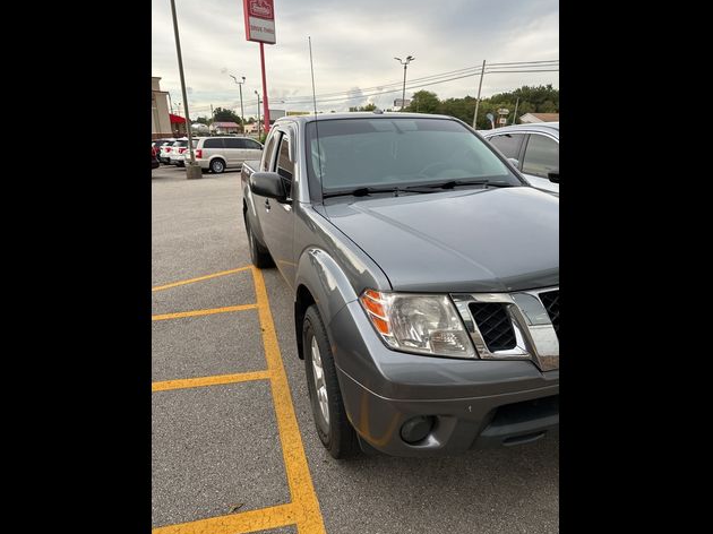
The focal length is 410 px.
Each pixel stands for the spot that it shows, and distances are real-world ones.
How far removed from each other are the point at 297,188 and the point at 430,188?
0.87m

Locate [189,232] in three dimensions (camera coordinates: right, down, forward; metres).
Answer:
(-3.17, -0.66, 7.79)

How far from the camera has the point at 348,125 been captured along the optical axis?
3048mm

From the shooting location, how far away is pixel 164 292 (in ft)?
15.5

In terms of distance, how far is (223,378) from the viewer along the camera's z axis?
9.78ft

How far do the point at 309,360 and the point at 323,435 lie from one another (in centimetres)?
41

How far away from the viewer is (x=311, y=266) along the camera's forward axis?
7.07 feet

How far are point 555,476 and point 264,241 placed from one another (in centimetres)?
331

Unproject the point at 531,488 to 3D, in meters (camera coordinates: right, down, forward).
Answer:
(0.83, 1.05, 1.95)

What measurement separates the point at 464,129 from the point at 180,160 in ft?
74.3

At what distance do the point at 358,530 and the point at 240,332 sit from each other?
226 cm

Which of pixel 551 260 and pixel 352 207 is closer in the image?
pixel 551 260

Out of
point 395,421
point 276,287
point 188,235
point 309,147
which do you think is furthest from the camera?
point 188,235

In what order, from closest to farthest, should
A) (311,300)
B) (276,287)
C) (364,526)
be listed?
1. (364,526)
2. (311,300)
3. (276,287)

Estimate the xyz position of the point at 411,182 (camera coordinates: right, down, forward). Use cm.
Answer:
(36, -56, 271)

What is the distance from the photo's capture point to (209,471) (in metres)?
2.12

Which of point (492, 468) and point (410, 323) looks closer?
point (410, 323)

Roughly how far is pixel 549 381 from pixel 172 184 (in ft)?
56.8

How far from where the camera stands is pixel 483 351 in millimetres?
1498

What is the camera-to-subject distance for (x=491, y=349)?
1510 mm

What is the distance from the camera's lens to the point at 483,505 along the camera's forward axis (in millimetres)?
1871

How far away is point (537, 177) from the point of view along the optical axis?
4.95 m
